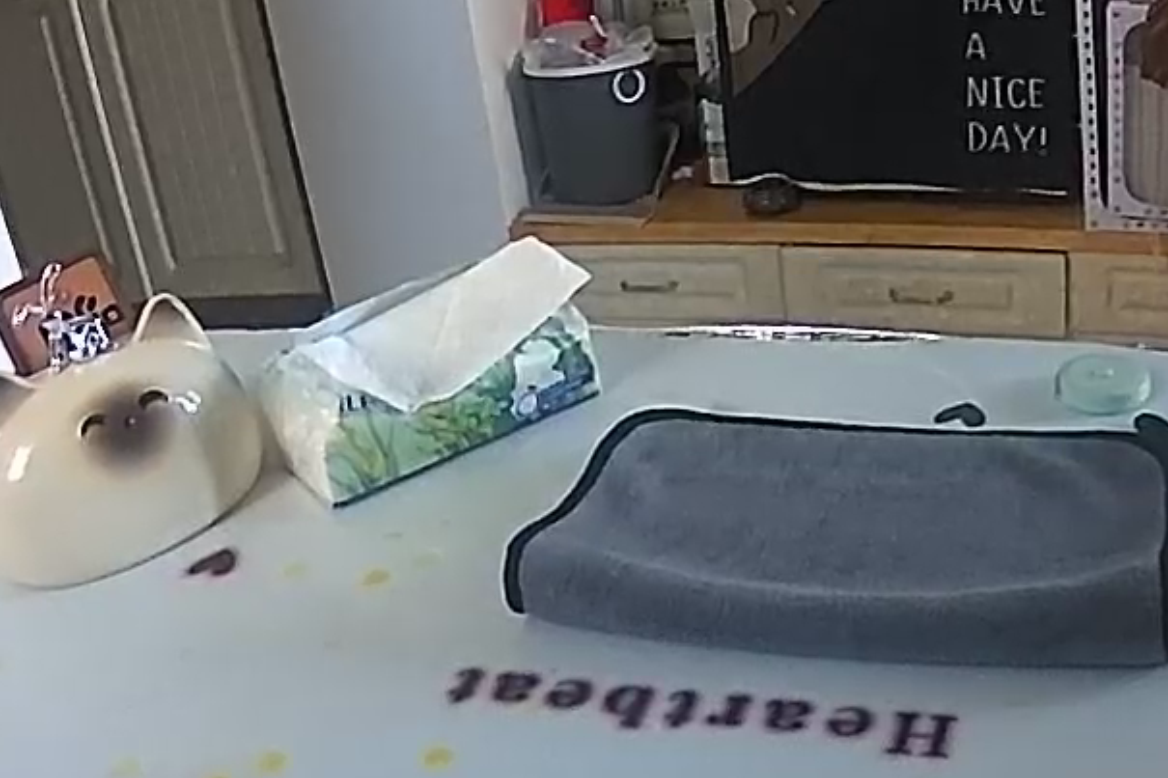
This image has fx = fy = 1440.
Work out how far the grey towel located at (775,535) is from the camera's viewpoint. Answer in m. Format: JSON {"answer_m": 0.678}
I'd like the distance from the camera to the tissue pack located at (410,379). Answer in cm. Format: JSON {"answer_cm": 75.9}
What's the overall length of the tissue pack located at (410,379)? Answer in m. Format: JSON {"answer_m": 0.179}
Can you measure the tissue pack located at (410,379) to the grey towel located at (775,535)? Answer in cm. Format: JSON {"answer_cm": 22.7}
